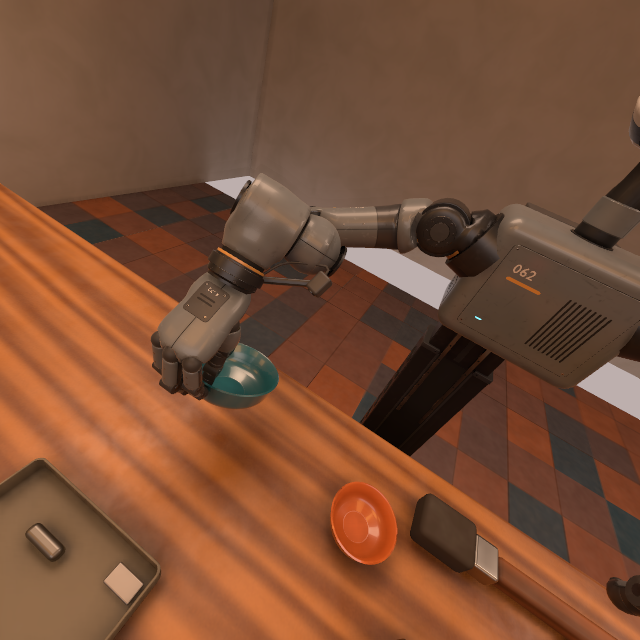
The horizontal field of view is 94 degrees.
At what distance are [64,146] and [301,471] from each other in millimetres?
3078

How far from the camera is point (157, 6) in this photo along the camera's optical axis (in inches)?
92.06

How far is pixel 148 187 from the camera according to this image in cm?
306.6

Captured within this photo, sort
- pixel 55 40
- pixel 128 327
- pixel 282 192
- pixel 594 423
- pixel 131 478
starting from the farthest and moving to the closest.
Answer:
pixel 594 423 > pixel 55 40 > pixel 128 327 > pixel 131 478 > pixel 282 192

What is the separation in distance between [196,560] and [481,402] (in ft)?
7.475

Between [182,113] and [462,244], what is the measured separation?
3499mm

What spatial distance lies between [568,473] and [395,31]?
395.9 cm

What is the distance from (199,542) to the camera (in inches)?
15.58

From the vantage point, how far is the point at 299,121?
3637 millimetres

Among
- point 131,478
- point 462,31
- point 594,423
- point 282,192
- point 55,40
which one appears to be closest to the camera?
point 282,192

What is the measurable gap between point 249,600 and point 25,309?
63.8 centimetres

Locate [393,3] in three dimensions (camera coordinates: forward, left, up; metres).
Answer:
(2.761, -0.680, 2.929)

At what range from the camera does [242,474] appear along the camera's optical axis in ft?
1.549

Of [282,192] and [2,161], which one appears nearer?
[282,192]

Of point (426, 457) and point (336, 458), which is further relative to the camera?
point (426, 457)

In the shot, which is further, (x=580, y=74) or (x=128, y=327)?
(x=580, y=74)

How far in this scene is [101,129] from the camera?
2445 millimetres

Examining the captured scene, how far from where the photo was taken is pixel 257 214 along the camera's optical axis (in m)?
0.302

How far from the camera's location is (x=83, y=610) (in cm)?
32.3

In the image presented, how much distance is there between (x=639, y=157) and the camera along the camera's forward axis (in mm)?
2499

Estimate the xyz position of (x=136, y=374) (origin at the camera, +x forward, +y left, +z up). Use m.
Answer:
(0.543, 0.334, -0.099)

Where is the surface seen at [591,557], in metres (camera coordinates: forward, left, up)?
(1.559, -1.419, -1.241)

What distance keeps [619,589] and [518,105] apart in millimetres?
3635
